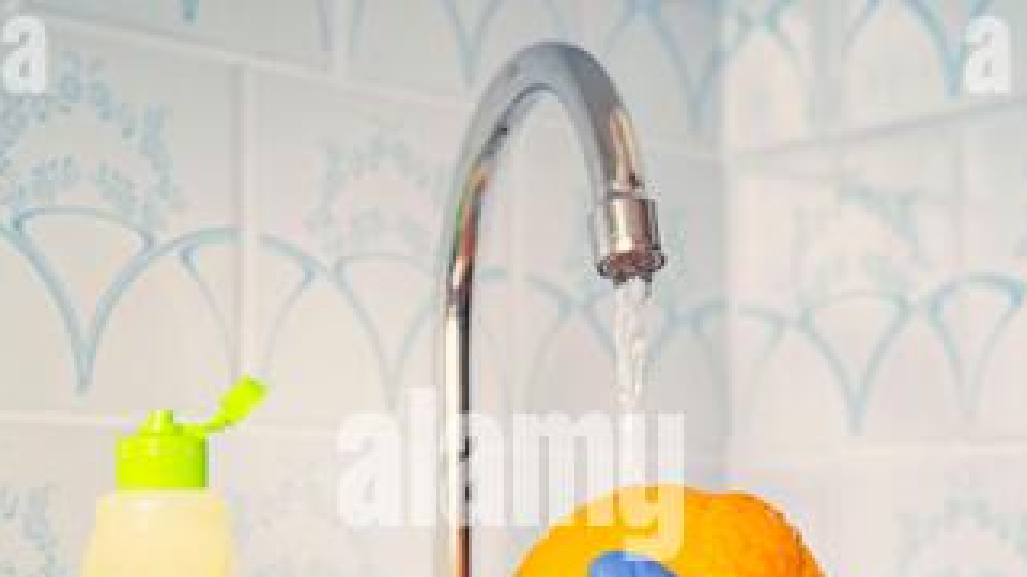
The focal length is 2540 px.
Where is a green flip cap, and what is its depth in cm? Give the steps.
Pixel: (181, 443)
Edges: (117, 485), (264, 389)
Size in the image = sqrt((264 - 117)^2 + (485 - 389)^2) = 176 px
Real size: about 5.9 cm
Distance = focal length * real size / size in the image = 2540 * 5.9 / 176 = 85.1 cm
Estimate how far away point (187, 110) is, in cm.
99.8
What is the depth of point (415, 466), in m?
1.064
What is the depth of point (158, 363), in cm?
98.4
